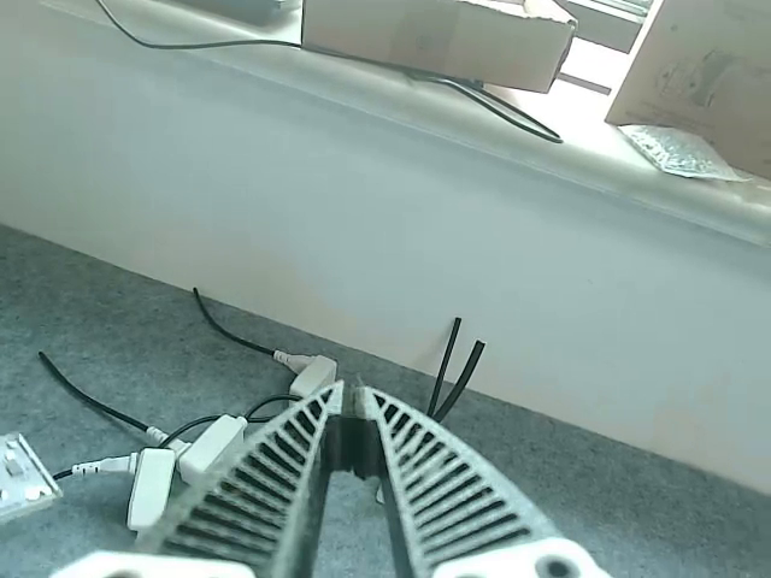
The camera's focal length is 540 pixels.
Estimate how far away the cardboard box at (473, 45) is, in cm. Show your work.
Physical size ≈ 17.9 cm
Edges: (311, 45), (569, 45)
Apparent size = 569 − 311 = 258 px
Depth = focal length × physical size / apparent size = 540 × 17.9 / 258 = 37.5 cm
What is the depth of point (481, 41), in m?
0.376
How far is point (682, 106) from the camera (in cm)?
39.6
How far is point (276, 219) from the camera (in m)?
0.483
